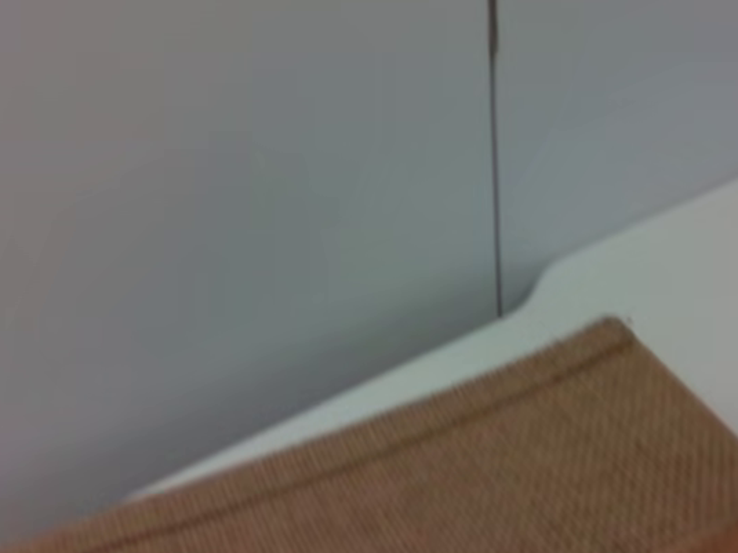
**Question:** Is pixel (357, 196) nearer to the camera than pixel (544, 282), or the other way round?
A) pixel (357, 196)
B) pixel (544, 282)
**Answer:** A

**Question:** depth from camera for pixel (35, 229)
A) 27.9 centimeters
B) 51.9 centimeters
**Answer:** A

**Question:** Need the farther of pixel (529, 68) and pixel (0, 86) from the camera.
A) pixel (529, 68)
B) pixel (0, 86)
**Answer:** A

**Question:** Depth reading at pixel (364, 168)?
A) 33.6 centimeters
B) 79.5 centimeters
C) 51.7 centimeters
D) 122.3 centimeters
**Answer:** A

**Question:** What depth does the camera see pixel (290, 270) at?
A) 53.9 centimeters
B) 33.6 centimeters
**Answer:** B

**Question:** Could you work out the distance between pixel (529, 68) and pixel (35, 229)?
A) 32.6 centimeters
B) 20.9 centimeters
**Answer:** B

